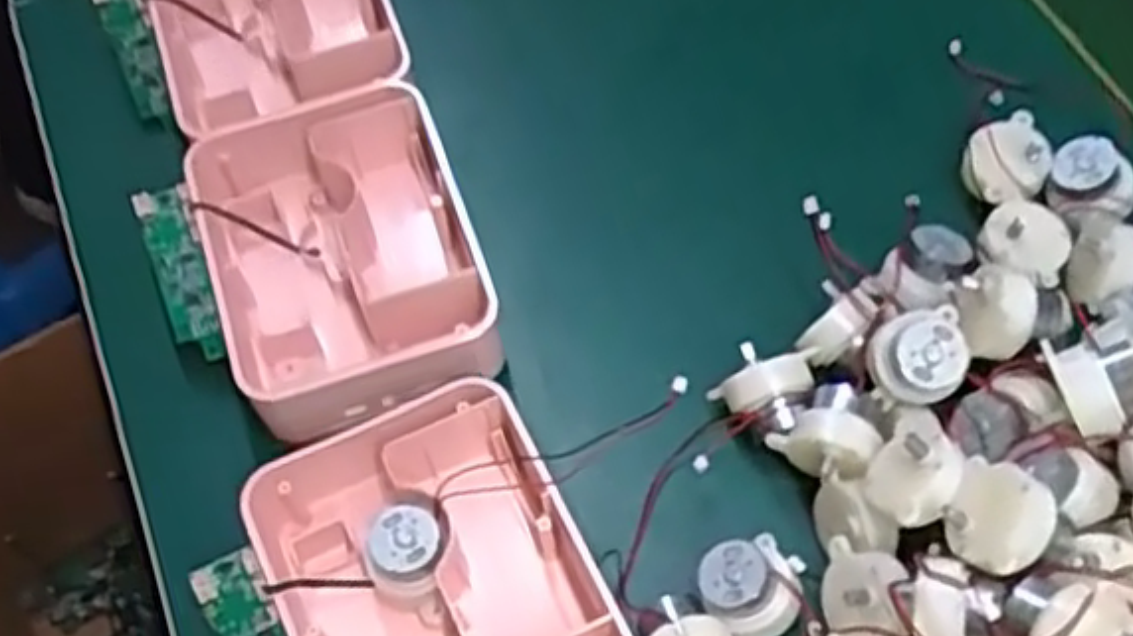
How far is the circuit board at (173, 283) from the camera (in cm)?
48.1
